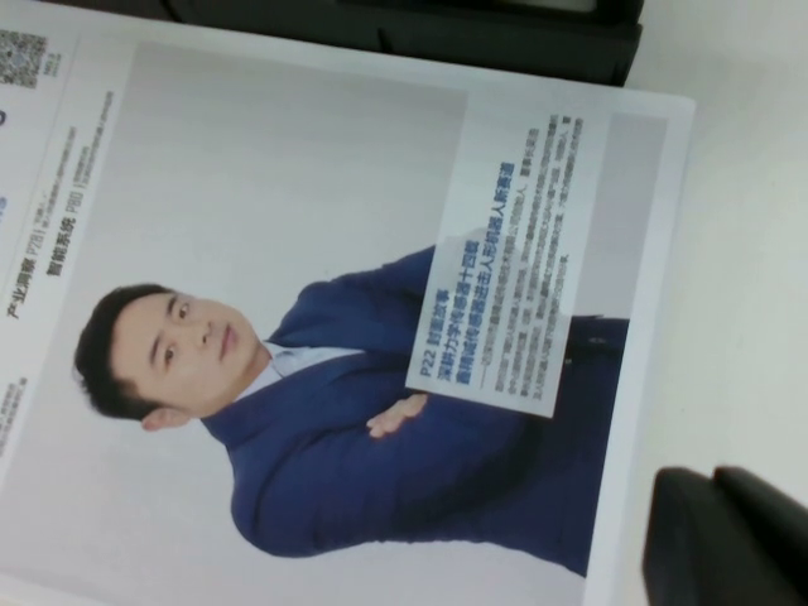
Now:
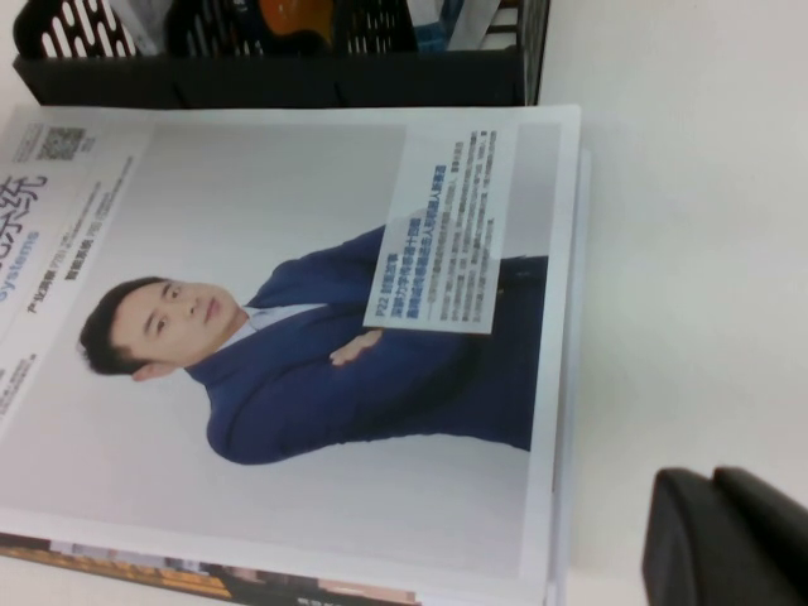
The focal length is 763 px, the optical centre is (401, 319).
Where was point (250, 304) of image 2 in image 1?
[272, 340]
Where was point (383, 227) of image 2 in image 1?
[432, 249]
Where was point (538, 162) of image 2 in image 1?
[632, 176]
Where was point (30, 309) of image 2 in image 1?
[11, 313]
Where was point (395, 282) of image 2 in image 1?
[445, 330]
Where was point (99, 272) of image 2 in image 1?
[86, 268]
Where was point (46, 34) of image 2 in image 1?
out of view
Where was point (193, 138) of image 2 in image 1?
[189, 72]
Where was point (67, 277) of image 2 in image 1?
[49, 271]
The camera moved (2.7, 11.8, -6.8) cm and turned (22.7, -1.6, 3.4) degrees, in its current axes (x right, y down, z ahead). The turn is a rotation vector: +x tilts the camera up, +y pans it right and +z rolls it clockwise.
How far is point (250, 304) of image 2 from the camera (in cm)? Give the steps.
Same point in image 1: (272, 340)
Lens distortion: small
Corrected for the turn = (272, 340) rotated by (-22.7, 1.6, -3.4) degrees = (294, 670)
Shift in y = 670 - 304 = 366 px
Pixels from centre = 670 - 319 = 351 px
Depth = (focal length * move down - pixels from centre * move ahead) / shift = (763 * 11.8 - 351 * (-6.8)) / 366 = (9003.4 - (-2386.8)) / 366 = 11390.2 / 366 = 31.1 cm
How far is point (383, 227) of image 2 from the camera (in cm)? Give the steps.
Same point in image 1: (432, 249)
Lens distortion: small
Corrected for the turn = (432, 249) rotated by (-22.7, 1.6, -3.4) degrees = (460, 556)
Shift in y = 556 - 227 = 329 px
Pixels from centre = 556 - 319 = 237 px
Depth = (focal length * move down - pixels from centre * move ahead) / shift = (763 * 11.8 - 237 * (-6.8)) / 329 = (9003.4 - (-1611.6)) / 329 = 10615 / 329 = 32.3 cm
